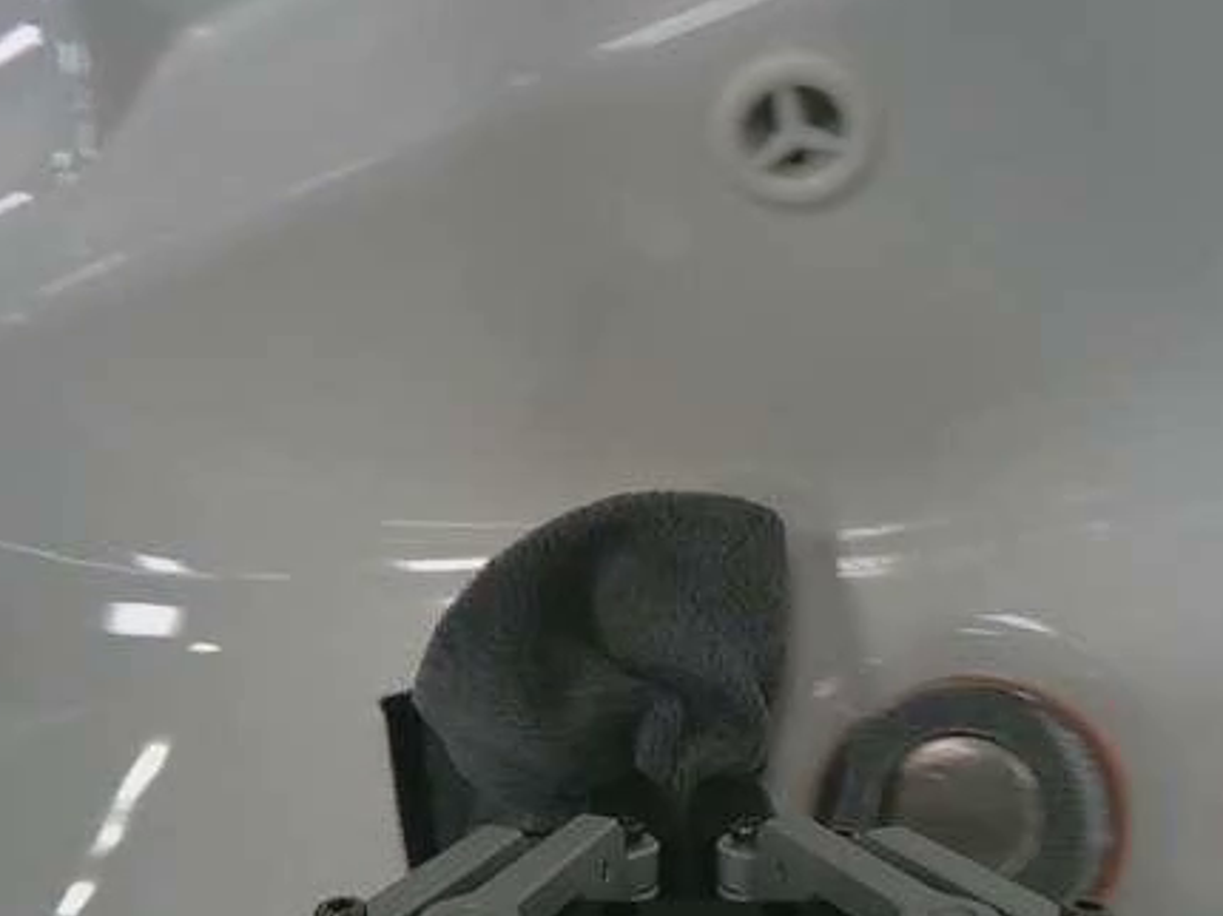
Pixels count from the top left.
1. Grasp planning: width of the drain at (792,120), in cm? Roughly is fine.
To fit around the drain at (792,120), the fingers should spread 3 cm.
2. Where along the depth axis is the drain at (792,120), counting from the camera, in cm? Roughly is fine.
The drain at (792,120) has a depth from the camera of 21 cm.
